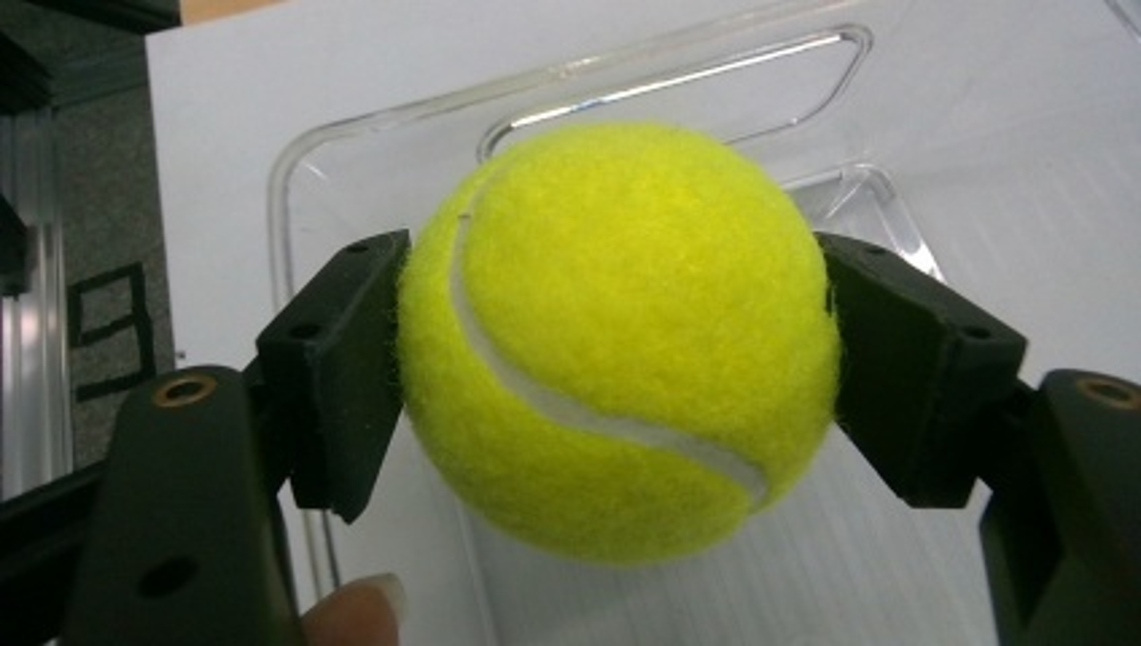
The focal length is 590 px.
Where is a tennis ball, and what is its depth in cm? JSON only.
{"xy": [620, 343], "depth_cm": 7.7}
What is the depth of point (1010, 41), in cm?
19.3
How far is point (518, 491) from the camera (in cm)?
8.3
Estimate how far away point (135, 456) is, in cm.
6.3
